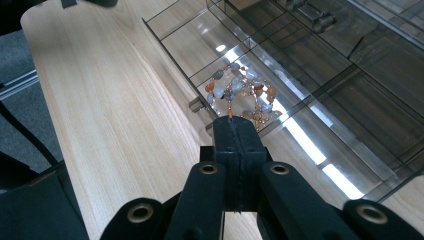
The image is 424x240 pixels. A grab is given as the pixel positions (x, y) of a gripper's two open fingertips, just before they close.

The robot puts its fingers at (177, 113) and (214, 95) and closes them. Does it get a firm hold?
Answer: Yes

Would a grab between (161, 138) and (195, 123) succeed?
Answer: No

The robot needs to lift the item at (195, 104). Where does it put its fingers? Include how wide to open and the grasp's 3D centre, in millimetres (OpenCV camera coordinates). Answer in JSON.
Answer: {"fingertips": [[185, 101], [209, 89]], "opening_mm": 26, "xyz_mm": [-14, -23, 209]}

